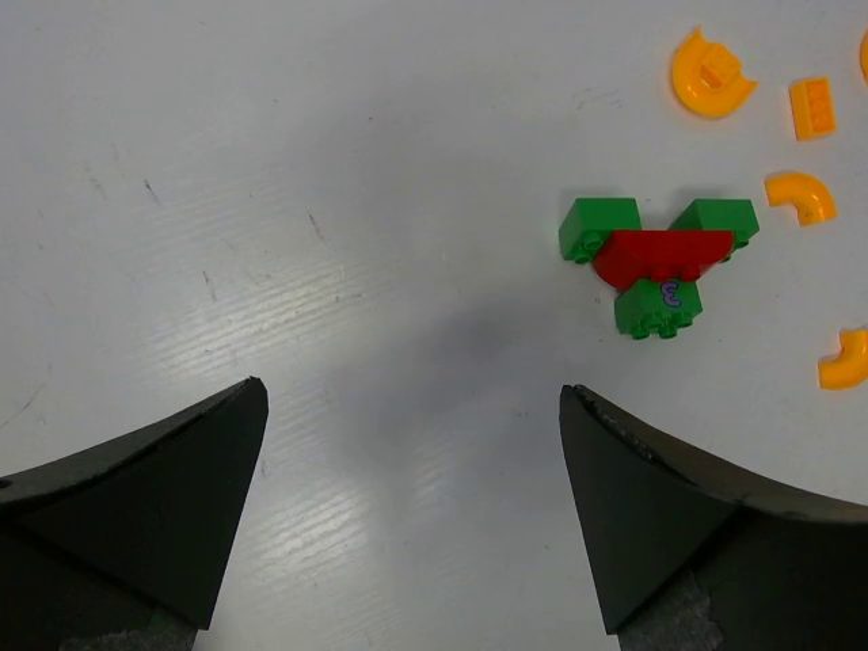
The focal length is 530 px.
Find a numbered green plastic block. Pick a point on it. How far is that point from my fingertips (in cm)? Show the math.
Where the fingertips would meet: pixel (410, 392), depth ≈ 14.9 cm
Numbered green plastic block: pixel (734, 216), depth ≈ 27.2 cm
Ahead = object depth - fingertip depth = 27.2 - 14.9 = 12.3 cm
Right of the fingertips ≈ 16.2 cm
Down from the fingertips ≈ -7.6 cm
Distance = √(ahead² + right² + down²) = √(12.3² + 16.2² + (-7.6)²) = 21.7 cm
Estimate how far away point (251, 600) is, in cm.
28.4
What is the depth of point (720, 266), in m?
0.305
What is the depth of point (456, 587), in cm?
29.4
